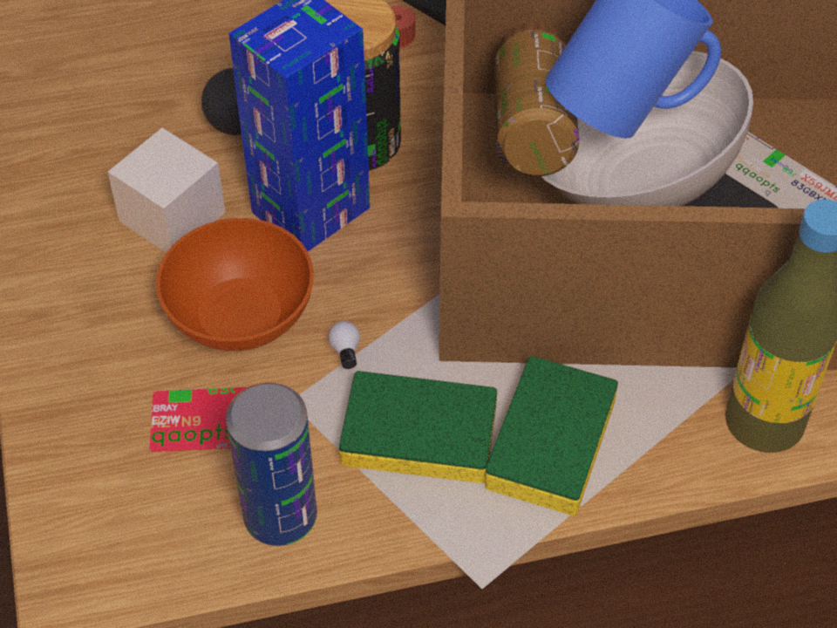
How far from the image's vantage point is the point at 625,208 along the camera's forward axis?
109.7cm

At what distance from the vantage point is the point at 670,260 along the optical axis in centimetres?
112.3

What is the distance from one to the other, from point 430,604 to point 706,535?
34.2 cm

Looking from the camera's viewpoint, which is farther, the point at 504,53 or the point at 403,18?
the point at 403,18

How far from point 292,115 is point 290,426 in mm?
255

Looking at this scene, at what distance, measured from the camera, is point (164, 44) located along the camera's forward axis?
1440 mm

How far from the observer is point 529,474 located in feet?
3.720

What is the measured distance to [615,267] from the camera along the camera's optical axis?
113.1 cm

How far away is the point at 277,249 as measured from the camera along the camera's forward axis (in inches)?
49.61

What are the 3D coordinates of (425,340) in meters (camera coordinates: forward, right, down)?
(1.240, 0.006, 0.021)

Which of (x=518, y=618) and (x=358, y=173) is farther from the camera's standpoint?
(x=518, y=618)

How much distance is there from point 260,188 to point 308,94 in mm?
137

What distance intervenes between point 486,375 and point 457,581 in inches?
27.77

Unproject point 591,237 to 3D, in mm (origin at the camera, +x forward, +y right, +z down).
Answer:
(1106, 120, -53)

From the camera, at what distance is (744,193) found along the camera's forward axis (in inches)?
49.37

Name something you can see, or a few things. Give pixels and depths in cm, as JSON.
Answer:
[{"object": "can", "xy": [273, 462], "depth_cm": 103.9}, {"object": "bulb", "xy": [344, 342], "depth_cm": 121.4}]

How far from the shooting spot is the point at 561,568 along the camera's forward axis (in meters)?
1.883

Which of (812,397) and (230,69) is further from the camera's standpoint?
(230,69)
